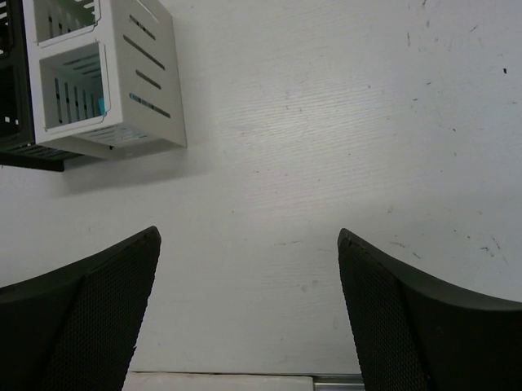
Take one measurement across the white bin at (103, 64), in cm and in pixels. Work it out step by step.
Physical size ≈ 16.6 cm
Edge pixels: (32, 82), (177, 69)
Apparent size = √((177 − 32)² + (82 − 69)²) = 146 px
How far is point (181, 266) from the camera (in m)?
0.422
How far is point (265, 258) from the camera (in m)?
0.392
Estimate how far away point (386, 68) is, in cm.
36.0
